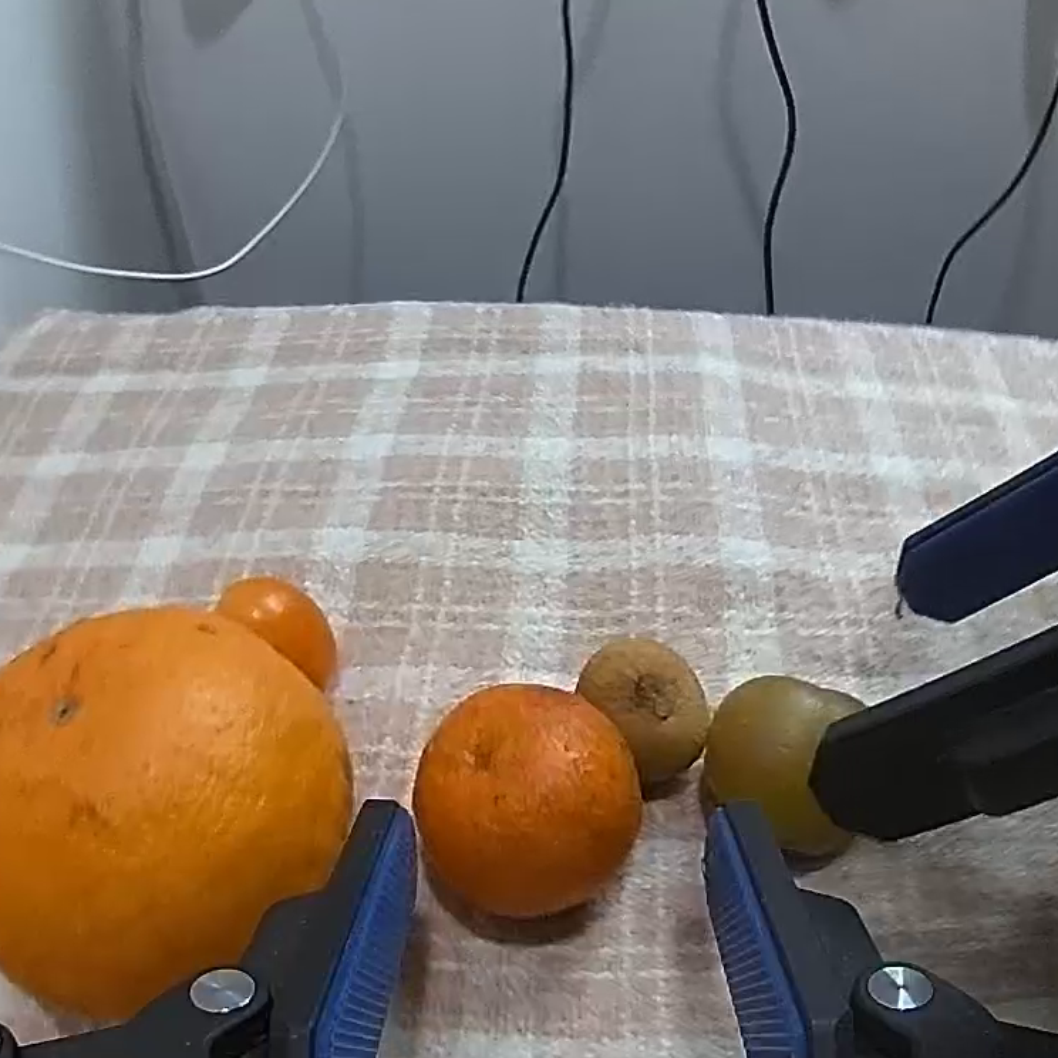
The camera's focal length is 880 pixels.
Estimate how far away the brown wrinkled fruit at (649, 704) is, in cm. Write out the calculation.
True span ≈ 2.8 cm
Endpoints: (609, 643), (691, 766)
Apparent span = √((691 - 609)² + (766 - 643)²) = 148 px
Distance = focal length · true span / apparent span = 880 · 2.8 / 148 = 16.6 cm
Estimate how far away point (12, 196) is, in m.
0.286
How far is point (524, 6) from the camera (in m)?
0.353
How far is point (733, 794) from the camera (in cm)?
15.1
